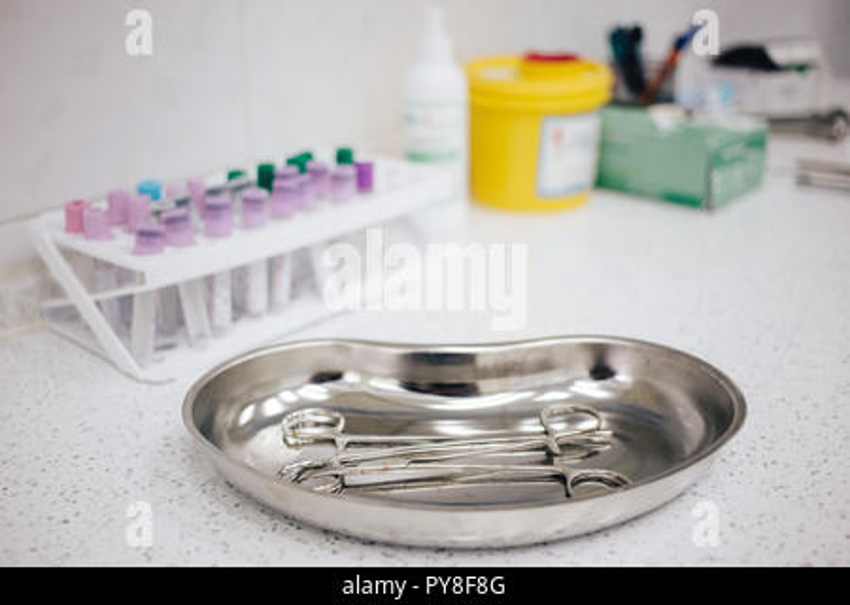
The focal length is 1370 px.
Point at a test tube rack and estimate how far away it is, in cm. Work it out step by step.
Pixel: (214, 259)
Edge pixels: (48, 320), (448, 199)
Apparent span = √((448 - 48)² + (320 - 199)²) = 418 px
True span ≈ 24.6 cm
Distance = focal length · true span / apparent span = 1370 · 24.6 / 418 = 80.6 cm
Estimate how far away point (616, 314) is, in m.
0.860
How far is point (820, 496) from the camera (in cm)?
68.5
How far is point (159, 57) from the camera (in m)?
0.865
